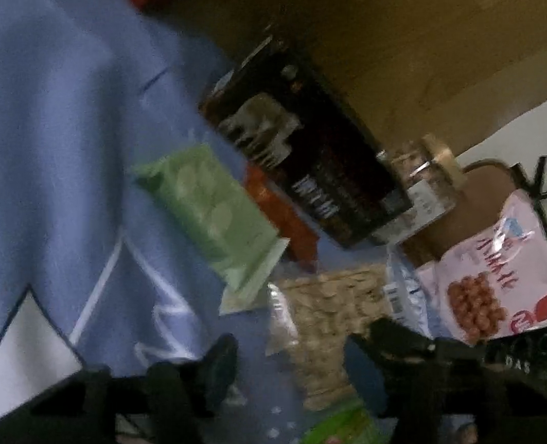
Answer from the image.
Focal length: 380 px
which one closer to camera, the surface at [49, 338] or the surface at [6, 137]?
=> For the surface at [49, 338] versus the surface at [6, 137], closer to the camera is the surface at [49, 338].
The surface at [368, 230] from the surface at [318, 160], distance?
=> Measured in 3D, the distance from the surface at [368, 230] to the surface at [318, 160] is 9.4 centimeters.
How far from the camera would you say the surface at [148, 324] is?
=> The distance from the camera to the surface at [148, 324] is 14.3 centimeters.
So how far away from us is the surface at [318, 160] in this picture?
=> The depth at the surface at [318, 160] is 31.2 centimeters.
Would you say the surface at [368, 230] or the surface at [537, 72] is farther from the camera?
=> Between the surface at [368, 230] and the surface at [537, 72], the greater distance from the camera belongs to the surface at [537, 72].
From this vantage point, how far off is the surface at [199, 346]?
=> Looking through the camera, the surface at [199, 346] is about 15.5 centimeters away.
